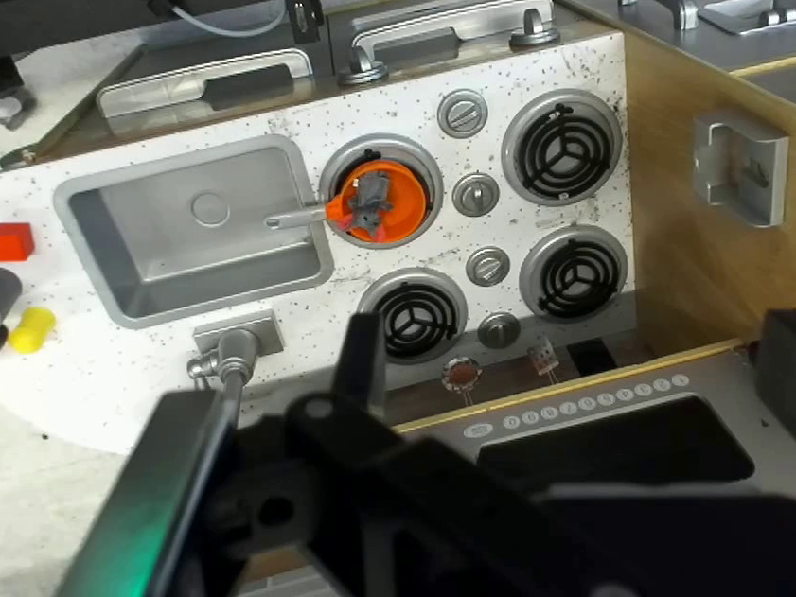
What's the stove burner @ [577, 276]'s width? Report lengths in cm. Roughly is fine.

Approx. 10 centimeters

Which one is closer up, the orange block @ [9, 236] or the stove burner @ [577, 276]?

The orange block

